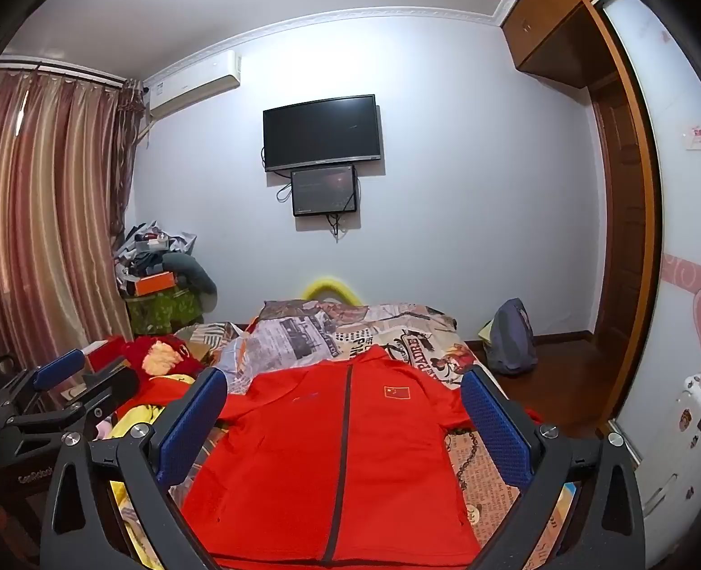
the point at [334, 400] range from camera: 2 feet
greater camera distance (the point at [136, 178], the point at [119, 292]): the point at [136, 178]
the point at [544, 198] camera distance: 5 feet
real distance the point at [200, 110] to the point at [200, 337]: 6 feet
farther of the point at [200, 337] and the point at [233, 215]: the point at [233, 215]
the point at [200, 110] range from camera: 5 feet
estimated 3D distance, the point at [136, 178] to the point at [233, 215]: 4 feet
